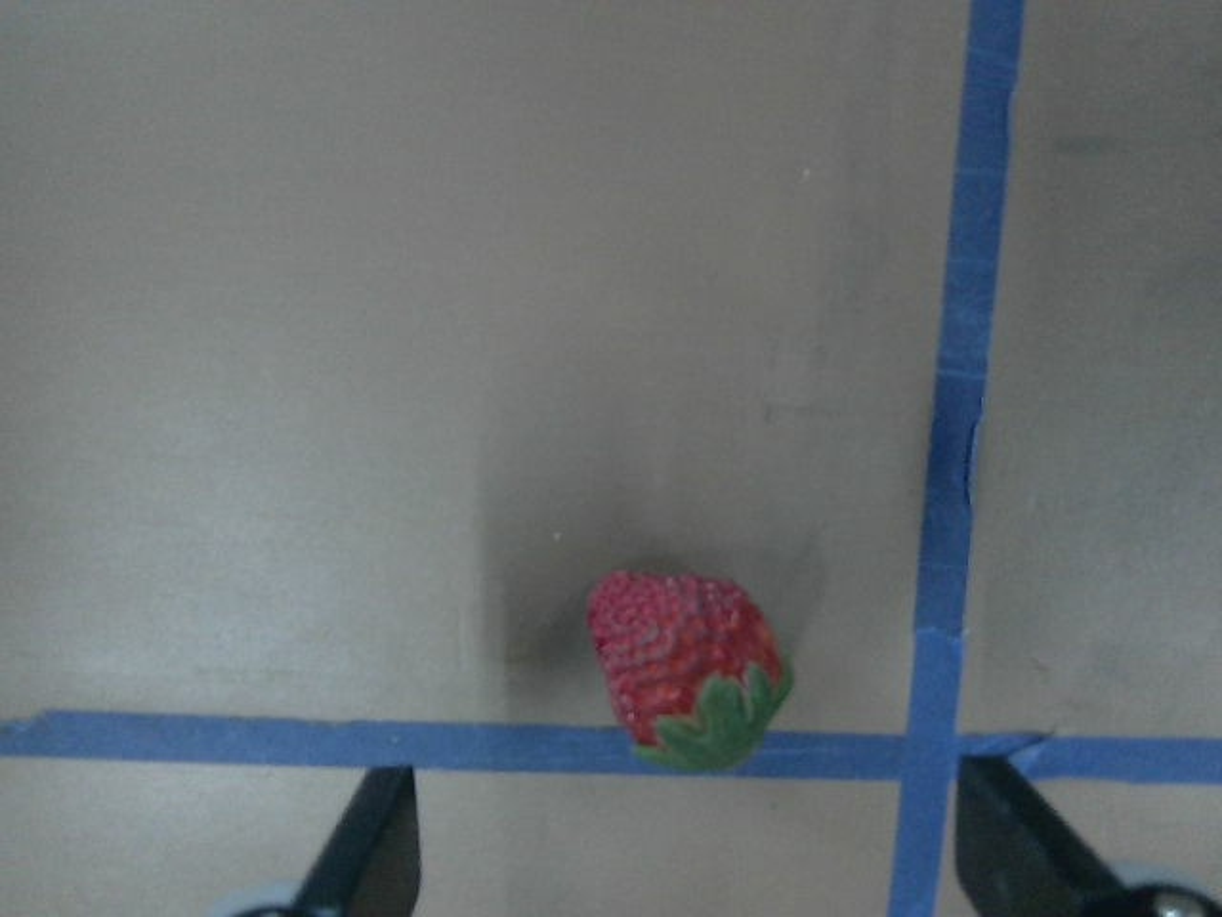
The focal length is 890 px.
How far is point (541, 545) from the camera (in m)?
0.170
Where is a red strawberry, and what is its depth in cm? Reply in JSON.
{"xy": [694, 667], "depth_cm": 14.5}
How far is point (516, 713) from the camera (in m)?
0.175
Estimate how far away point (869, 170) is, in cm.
16.2
